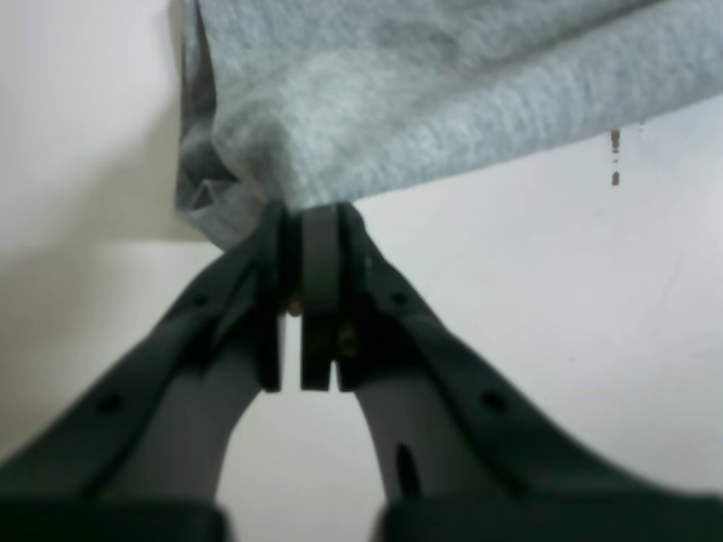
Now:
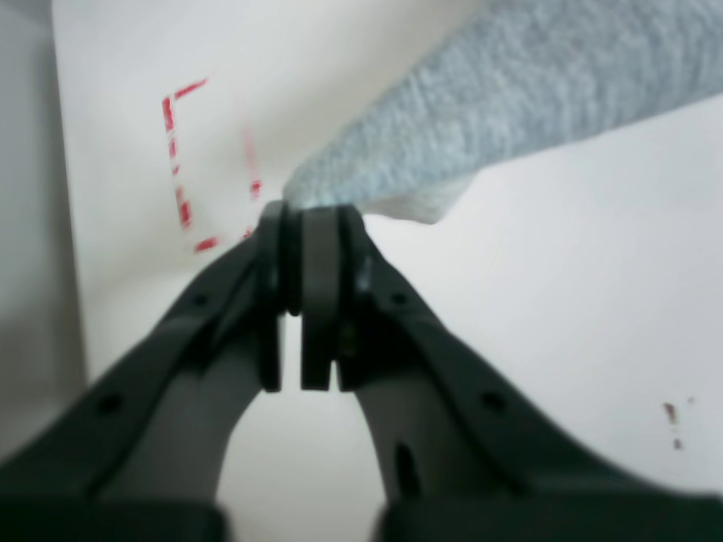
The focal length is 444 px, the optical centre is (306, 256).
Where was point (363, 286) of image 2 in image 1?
on the gripper
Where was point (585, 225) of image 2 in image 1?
out of view
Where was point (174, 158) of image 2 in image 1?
out of view
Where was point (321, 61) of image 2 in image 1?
out of view
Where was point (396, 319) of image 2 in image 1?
on the gripper
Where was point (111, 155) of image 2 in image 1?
out of view
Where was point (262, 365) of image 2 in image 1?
on the gripper
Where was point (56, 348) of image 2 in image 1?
out of view
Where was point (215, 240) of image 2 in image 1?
out of view
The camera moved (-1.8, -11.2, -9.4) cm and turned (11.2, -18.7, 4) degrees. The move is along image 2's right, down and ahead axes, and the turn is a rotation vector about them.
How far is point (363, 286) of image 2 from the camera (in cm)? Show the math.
Match in image 1: it moves with the camera, so can't triangulate
Depth by eye ~ 9.0 cm
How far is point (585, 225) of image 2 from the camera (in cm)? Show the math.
Match in image 1: out of view, so can't triangulate
Depth by eye ~ 26.0 cm
